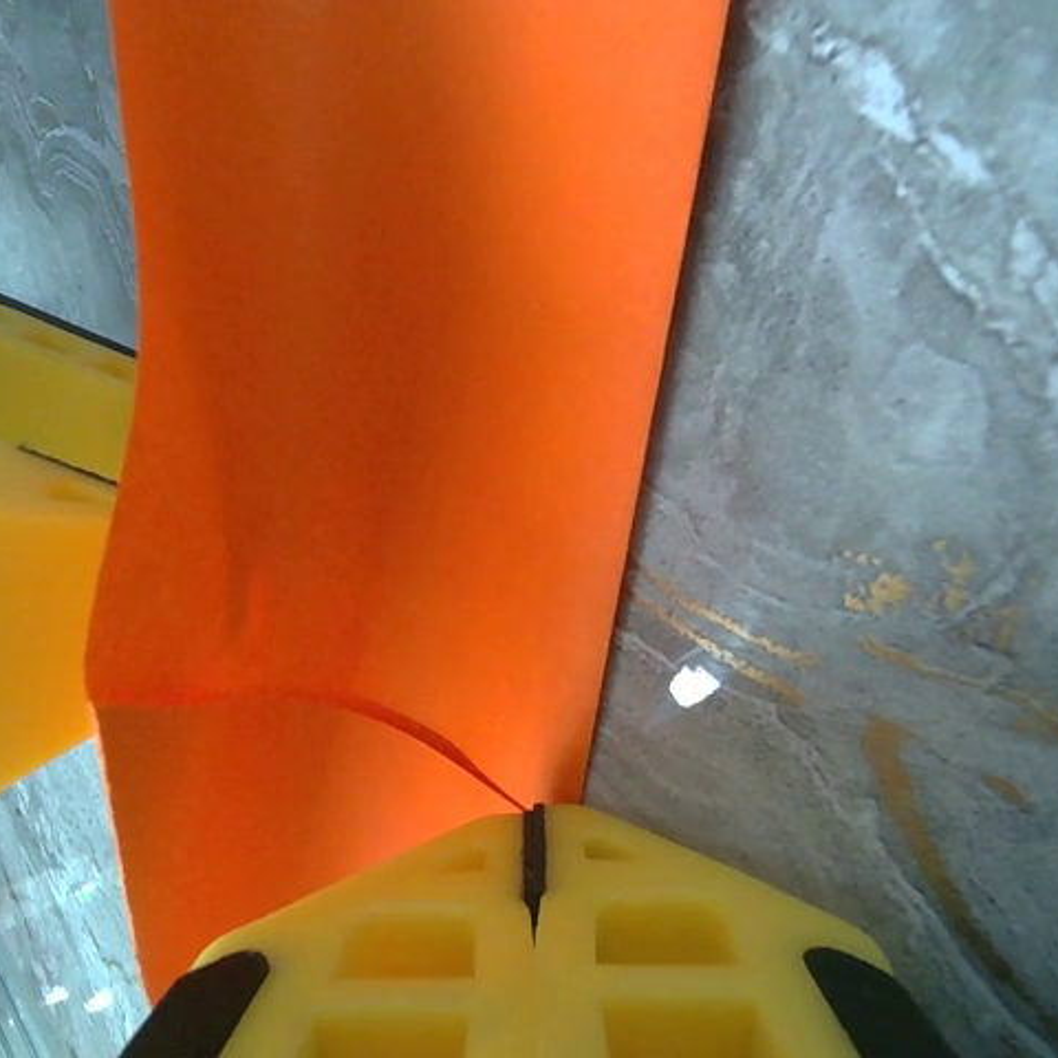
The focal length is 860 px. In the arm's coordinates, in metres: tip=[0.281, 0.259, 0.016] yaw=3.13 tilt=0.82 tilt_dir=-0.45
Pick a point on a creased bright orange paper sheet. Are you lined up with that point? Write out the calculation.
Creased bright orange paper sheet: at (413, 210)
Spot straight below the gripper: (562, 841)
Offset right in the image: about -0.011 m
Offset up in the image: about 0.069 m
Image right, in the arm's axes = (cos(yaw), sin(yaw)) = (cos(3.13), sin(3.13)) = (-1.000, 0.012)
Image up, in the arm's axes = (-sin(yaw), cos(yaw)) = (-0.012, -1.000)
Move = offset right * image right + offset up * image up = -0.011 * (-1.000, 0.012) + 0.069 * (-0.012, -1.000) = (0.010, -0.069) m
New position = tip + move = (0.281, 0.259) + (0.010, -0.069) = (0.291, 0.190) m
Length of the move = sqrt(0.010^2 + (-0.069)^2) = 0.070 m
Lined up (within 0.02 m)? 0.070 >= 0.02, so no
